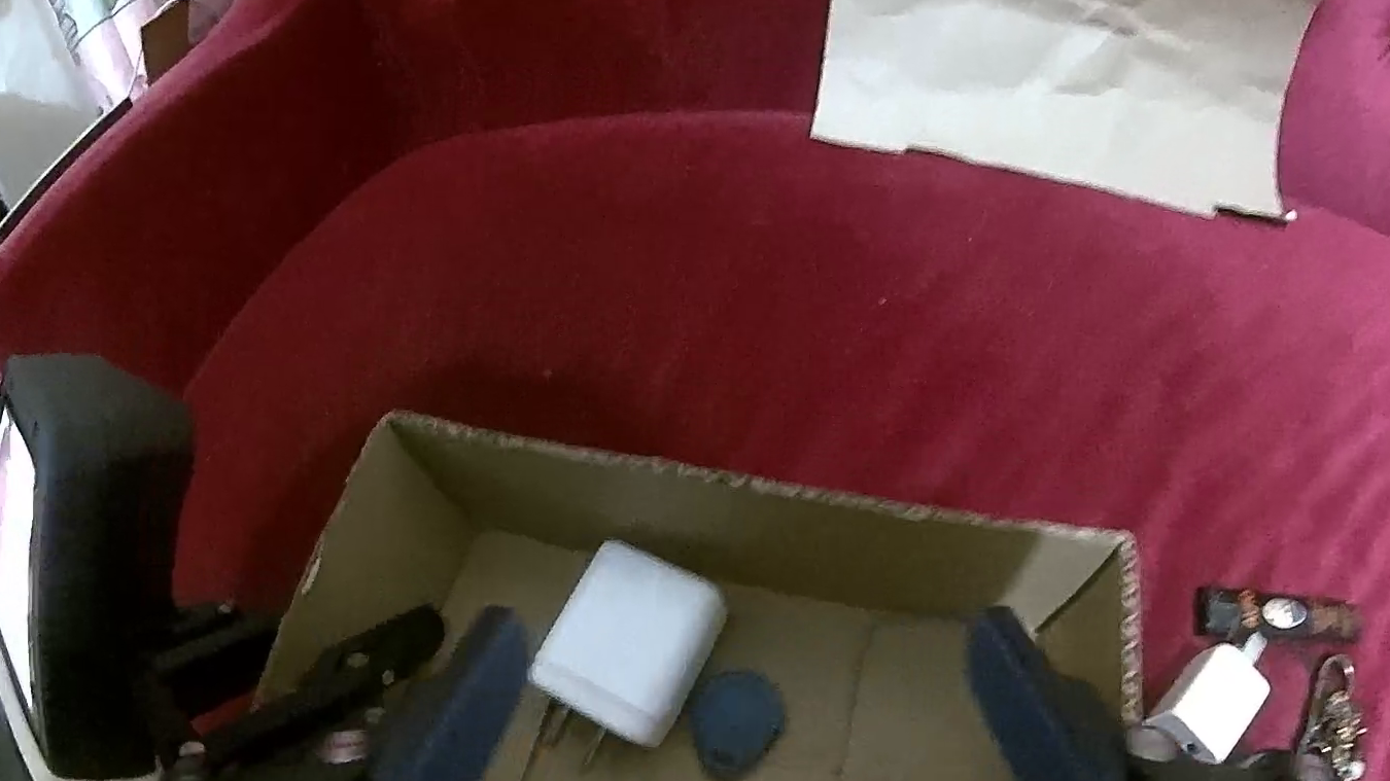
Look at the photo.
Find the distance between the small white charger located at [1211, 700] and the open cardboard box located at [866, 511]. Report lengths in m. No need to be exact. 0.12m
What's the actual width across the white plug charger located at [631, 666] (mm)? 44mm
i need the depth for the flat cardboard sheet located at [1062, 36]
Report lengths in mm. 284mm
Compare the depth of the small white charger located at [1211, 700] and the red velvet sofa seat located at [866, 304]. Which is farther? the red velvet sofa seat
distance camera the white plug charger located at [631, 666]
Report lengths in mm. 164mm
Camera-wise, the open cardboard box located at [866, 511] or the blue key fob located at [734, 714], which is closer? the open cardboard box
